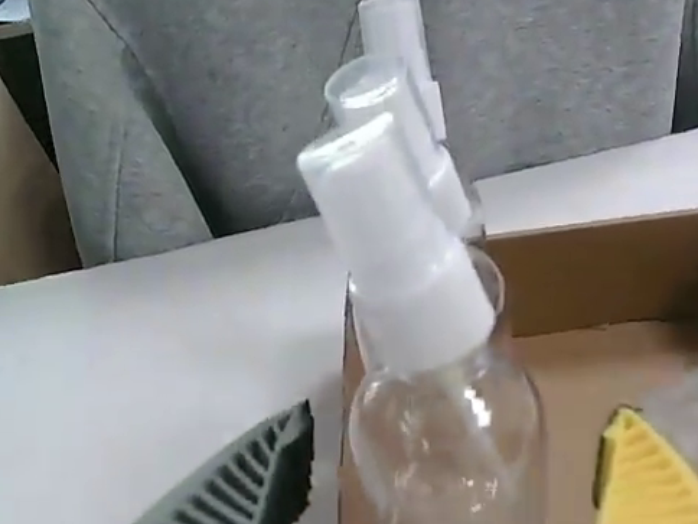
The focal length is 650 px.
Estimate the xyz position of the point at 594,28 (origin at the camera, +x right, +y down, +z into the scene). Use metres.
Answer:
(0.153, -0.145, 0.410)

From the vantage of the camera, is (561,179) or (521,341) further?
(561,179)

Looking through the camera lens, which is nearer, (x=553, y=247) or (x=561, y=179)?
(x=553, y=247)

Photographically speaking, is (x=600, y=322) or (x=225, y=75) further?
(x=225, y=75)

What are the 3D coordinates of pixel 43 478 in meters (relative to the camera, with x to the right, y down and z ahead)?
(-0.137, 0.097, 0.292)

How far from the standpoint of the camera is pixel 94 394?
13.19 inches

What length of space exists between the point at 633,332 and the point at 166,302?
0.260 metres

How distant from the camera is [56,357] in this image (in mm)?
368

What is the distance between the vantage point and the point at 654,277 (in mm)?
282

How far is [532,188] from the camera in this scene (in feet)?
1.402

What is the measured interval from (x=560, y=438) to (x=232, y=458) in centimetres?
18.0

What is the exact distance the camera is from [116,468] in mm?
289

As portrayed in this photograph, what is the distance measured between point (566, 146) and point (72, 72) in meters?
0.321

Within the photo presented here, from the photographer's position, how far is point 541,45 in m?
0.414

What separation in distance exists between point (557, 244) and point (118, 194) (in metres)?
0.289

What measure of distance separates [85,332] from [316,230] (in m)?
0.155

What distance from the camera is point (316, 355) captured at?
32.7 centimetres

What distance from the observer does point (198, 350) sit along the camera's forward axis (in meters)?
0.351

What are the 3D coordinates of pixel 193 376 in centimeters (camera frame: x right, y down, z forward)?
(-8.0, 5.9, 33.3)

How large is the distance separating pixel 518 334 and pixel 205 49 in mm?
252

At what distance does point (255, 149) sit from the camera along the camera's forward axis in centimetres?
44.2
